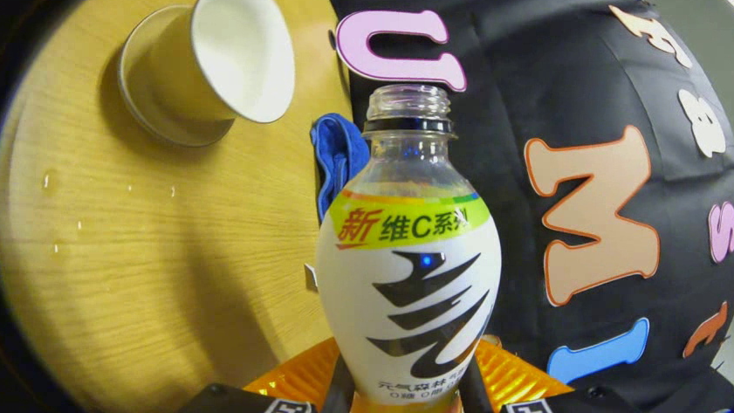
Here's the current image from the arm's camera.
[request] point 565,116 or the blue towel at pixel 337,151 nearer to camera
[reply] The blue towel at pixel 337,151.
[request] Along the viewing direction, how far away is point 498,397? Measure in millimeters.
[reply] 66 millimeters.
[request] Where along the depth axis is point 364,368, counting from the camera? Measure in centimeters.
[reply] 7.9 centimeters.
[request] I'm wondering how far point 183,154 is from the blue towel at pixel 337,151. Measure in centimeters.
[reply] 24.1 centimeters.
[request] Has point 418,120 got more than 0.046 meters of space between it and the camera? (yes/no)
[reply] Yes.
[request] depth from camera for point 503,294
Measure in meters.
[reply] 0.522 meters.
